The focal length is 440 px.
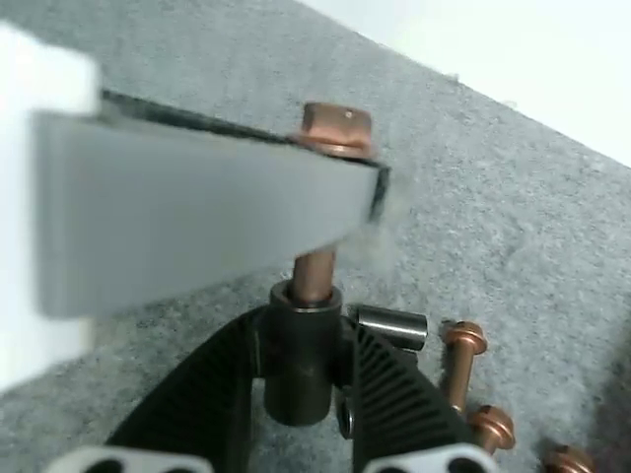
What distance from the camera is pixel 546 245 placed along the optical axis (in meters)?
0.296

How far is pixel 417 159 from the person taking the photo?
0.342 metres

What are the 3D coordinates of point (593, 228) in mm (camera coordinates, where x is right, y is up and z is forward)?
(190, 6, 319)

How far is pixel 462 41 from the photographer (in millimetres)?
433

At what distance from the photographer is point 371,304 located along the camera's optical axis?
0.774ft

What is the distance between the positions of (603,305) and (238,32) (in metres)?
0.396

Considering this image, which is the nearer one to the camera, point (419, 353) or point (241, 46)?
point (419, 353)

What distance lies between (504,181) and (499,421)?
0.204m

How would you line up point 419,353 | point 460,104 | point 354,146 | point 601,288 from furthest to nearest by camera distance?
point 460,104, point 601,288, point 419,353, point 354,146

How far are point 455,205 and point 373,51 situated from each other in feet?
0.779

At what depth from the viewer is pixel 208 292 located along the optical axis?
22.4 centimetres

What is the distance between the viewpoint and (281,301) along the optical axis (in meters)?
0.106

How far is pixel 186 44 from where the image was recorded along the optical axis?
1.334 feet

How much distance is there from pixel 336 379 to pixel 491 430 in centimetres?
10.7

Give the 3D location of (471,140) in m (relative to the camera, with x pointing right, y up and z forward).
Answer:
(0.121, 0.081, 0.375)

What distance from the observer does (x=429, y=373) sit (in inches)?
8.43

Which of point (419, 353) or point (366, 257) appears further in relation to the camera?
point (366, 257)

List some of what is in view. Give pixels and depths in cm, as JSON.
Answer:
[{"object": "sleeve", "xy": [296, 384], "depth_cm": 11.0}, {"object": "bolt", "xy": [334, 123], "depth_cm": 9.0}]
